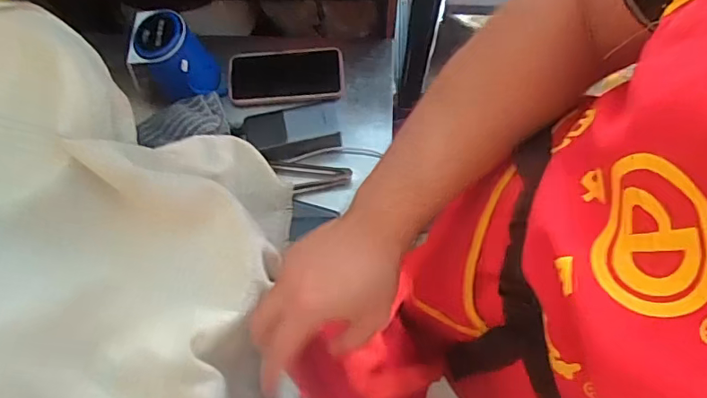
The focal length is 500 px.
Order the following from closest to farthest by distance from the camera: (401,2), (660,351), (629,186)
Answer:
(660,351)
(629,186)
(401,2)

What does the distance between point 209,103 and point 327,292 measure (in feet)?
1.473

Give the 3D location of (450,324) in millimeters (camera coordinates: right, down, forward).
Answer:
(92, 118, 475)

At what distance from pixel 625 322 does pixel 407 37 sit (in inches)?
36.44

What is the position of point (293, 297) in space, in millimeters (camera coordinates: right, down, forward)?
(-47, 78, 398)

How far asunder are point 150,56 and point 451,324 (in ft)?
1.665

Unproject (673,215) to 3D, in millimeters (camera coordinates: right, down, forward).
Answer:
(148, 8, 233)

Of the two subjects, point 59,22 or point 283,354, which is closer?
point 283,354

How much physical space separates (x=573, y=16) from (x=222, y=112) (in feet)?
1.705

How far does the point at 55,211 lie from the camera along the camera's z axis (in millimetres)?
502

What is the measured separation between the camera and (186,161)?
61.7 cm

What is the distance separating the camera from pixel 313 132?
2.272ft

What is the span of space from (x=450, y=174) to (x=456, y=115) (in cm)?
4.6

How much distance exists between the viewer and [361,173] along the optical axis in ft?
2.406

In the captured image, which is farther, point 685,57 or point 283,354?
point 283,354

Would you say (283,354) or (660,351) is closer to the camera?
(660,351)

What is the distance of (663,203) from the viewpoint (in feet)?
0.783

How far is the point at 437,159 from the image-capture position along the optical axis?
1.299 feet

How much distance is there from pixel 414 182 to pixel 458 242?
0.106m

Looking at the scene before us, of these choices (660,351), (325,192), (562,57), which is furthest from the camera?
(325,192)

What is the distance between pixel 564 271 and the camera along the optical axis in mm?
276

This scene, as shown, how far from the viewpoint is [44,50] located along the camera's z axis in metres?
0.526

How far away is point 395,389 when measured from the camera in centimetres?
47.2
